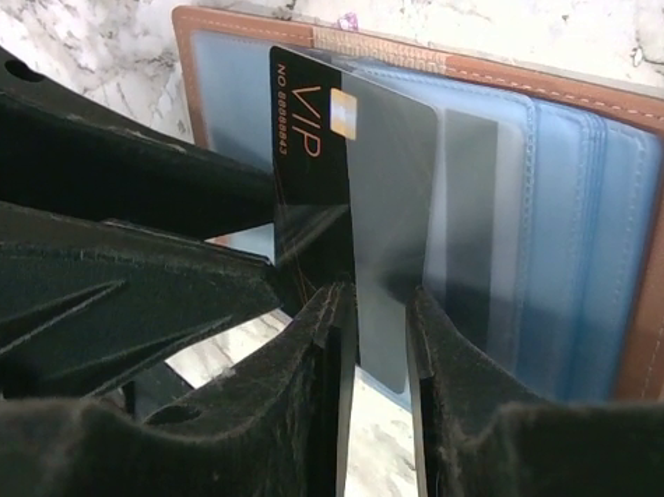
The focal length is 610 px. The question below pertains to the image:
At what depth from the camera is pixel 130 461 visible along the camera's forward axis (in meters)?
0.04

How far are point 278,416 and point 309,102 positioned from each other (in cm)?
9.4

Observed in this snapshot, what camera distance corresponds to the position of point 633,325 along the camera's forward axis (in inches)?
4.16

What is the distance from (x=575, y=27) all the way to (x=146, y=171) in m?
0.12

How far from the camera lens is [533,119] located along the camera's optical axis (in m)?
0.11

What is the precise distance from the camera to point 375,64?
0.445 ft

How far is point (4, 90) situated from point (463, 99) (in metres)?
0.12

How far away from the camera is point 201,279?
0.15m

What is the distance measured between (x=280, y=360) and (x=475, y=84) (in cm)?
6.6

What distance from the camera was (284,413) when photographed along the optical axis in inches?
2.94

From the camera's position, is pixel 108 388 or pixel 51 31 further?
pixel 51 31

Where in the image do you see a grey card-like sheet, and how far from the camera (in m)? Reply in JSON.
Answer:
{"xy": [463, 204], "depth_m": 0.126}

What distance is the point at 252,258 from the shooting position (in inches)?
6.07

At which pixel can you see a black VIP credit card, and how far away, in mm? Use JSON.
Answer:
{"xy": [311, 150], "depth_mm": 155}

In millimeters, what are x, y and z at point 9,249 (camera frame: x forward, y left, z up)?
(133, 66, 0)

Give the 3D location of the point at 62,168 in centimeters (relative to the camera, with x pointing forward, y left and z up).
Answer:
(17.3, 7.3, 2.2)

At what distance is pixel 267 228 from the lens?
0.18 metres

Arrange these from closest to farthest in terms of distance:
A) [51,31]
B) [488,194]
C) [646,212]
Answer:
[646,212] < [488,194] < [51,31]

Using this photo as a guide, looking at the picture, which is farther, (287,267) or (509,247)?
(287,267)
